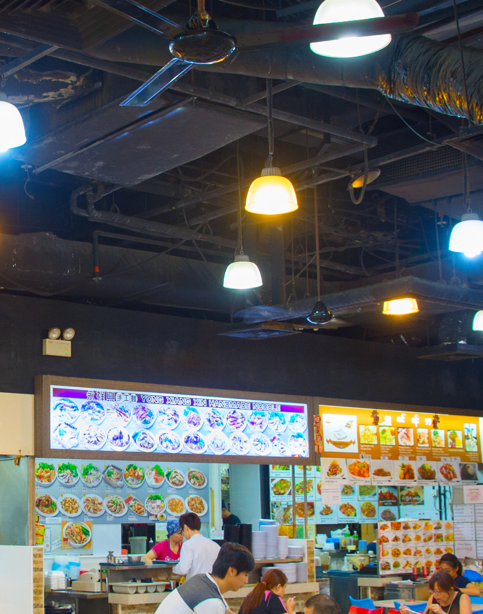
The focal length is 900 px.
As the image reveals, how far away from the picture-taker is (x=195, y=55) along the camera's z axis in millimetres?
3618

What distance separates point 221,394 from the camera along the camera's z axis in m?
11.4

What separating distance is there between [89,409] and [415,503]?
6.32m

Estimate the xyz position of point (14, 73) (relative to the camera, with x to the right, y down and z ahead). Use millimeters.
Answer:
(-1539, -1584, 6277)

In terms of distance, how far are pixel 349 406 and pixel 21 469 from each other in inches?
199

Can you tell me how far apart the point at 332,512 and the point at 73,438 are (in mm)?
4609

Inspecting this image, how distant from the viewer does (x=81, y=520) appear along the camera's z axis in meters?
11.0

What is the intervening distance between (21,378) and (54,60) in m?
4.45

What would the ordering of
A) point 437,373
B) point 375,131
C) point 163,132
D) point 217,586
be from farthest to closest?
point 437,373, point 375,131, point 163,132, point 217,586

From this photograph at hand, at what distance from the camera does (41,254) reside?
9120mm

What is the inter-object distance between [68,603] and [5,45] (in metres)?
6.44

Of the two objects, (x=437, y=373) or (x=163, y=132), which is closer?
(x=163, y=132)

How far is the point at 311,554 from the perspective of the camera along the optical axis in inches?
455

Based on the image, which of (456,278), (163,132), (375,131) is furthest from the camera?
(456,278)

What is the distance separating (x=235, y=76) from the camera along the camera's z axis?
21.6 feet

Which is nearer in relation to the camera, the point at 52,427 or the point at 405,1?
the point at 405,1

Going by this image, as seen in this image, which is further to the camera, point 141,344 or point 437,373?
point 437,373

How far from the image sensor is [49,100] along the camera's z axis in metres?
6.66

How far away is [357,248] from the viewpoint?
11947 millimetres

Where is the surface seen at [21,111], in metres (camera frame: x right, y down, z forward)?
(-1.75, -1.56, 7.38)

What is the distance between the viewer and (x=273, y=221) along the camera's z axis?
10.4 metres

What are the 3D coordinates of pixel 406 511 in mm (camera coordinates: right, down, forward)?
(2654, 3287, 14314)

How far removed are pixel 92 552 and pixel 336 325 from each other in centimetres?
432
